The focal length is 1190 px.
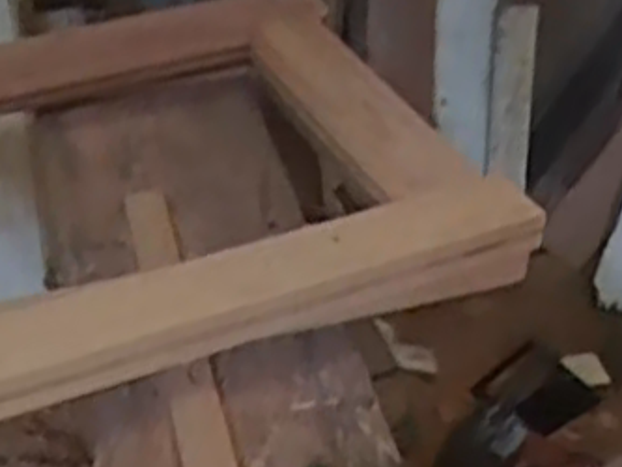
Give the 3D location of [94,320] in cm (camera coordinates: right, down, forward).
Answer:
(-14.0, 5.6, 76.5)

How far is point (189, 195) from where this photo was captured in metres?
0.962

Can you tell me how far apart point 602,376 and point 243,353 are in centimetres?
115.9

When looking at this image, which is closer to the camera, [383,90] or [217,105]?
[383,90]

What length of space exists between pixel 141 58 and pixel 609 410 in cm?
98.8

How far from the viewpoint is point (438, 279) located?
84.4 cm

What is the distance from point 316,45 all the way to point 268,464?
0.368 m

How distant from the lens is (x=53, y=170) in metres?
0.978

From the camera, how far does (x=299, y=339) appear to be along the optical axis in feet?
2.809

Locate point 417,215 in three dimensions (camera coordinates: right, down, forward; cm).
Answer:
(7.5, -1.2, 84.6)

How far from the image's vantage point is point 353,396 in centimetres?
82.4

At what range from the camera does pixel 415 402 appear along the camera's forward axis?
178.8cm

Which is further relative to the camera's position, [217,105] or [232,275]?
[217,105]

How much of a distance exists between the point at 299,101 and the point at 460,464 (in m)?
0.746

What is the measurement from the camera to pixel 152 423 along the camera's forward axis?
0.795 metres

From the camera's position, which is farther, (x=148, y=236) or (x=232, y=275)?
(x=148, y=236)

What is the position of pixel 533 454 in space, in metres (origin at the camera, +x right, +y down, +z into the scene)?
(0.304, 0.302, 1.613)

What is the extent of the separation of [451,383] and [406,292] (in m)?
0.969

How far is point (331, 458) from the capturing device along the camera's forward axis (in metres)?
0.786

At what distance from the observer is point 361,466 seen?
78.2cm

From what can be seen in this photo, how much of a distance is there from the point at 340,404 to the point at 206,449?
0.341 feet

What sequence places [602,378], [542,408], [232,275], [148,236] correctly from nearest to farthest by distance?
[232,275], [148,236], [542,408], [602,378]

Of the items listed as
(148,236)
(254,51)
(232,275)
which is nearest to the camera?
(232,275)
